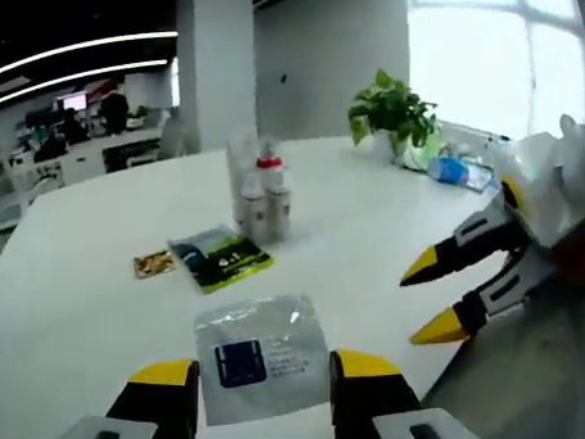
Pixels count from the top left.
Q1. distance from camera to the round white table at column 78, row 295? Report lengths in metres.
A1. 0.29 meters or so.

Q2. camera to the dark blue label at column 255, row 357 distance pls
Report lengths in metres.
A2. 0.11 meters.

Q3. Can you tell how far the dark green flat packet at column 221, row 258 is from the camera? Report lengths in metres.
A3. 0.40 meters, roughly.

